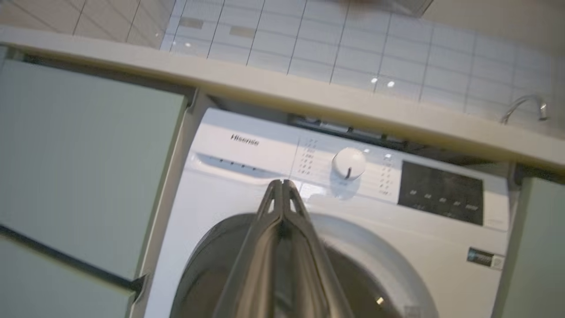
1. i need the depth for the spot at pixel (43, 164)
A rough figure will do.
41 cm.
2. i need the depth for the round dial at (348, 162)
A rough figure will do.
36 cm.
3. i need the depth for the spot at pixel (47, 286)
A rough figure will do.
40 cm.
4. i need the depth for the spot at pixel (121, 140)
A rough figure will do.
40 cm.
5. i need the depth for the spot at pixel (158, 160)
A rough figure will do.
39 cm.
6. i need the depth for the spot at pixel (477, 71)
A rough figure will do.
76 cm.
